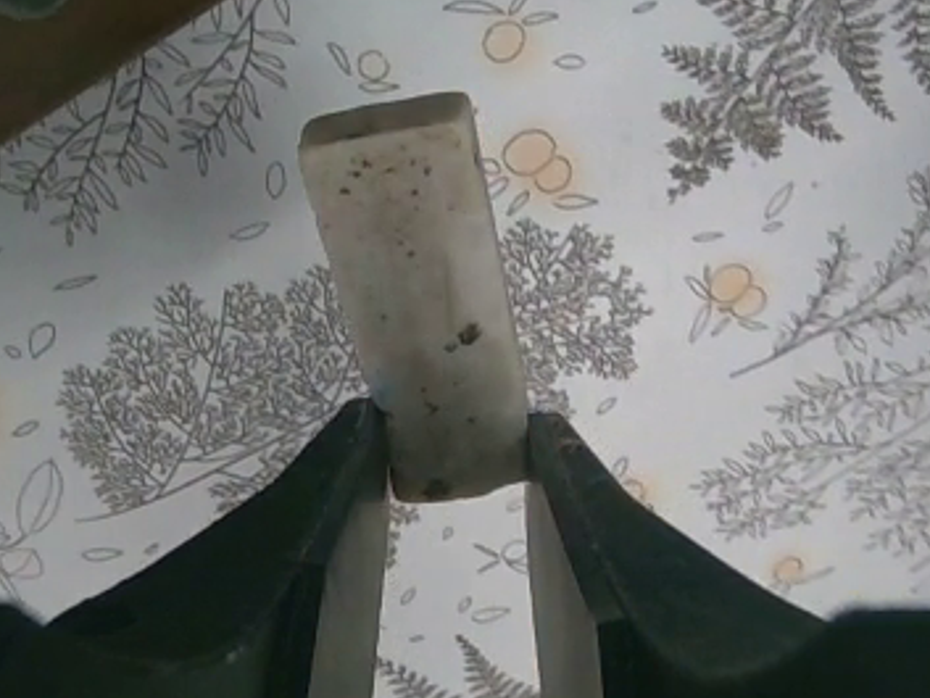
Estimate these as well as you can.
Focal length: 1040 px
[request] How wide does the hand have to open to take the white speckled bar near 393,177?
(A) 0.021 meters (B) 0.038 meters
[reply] A
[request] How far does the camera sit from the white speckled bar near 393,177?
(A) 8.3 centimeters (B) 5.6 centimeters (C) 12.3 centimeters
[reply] C
